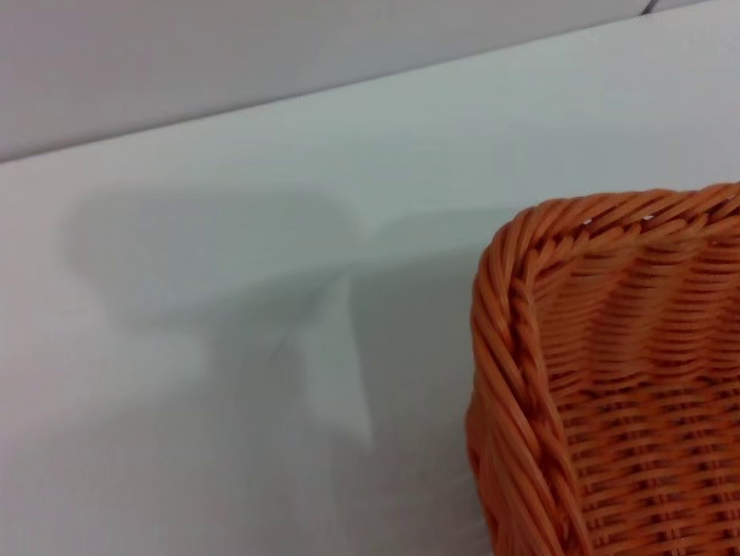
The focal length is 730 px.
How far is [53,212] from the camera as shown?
33.6cm

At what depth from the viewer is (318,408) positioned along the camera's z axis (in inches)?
12.78

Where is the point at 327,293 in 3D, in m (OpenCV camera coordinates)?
(-0.020, 0.007, 0.339)

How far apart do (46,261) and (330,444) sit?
15.1 centimetres

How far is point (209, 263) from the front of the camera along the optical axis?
33.7cm

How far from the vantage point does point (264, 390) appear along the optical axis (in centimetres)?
32.4

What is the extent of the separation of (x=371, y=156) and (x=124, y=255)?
0.126 metres

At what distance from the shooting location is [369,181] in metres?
0.359

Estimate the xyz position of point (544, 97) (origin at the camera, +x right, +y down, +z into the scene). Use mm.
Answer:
(92, -96, 390)

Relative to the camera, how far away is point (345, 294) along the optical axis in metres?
0.341

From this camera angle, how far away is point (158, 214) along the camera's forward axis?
341mm

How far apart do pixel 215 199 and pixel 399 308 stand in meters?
0.101

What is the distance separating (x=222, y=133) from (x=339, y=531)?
0.192 meters

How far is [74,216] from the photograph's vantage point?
33.7cm

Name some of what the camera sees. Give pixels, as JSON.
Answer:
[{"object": "orange basket", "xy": [624, 372]}]
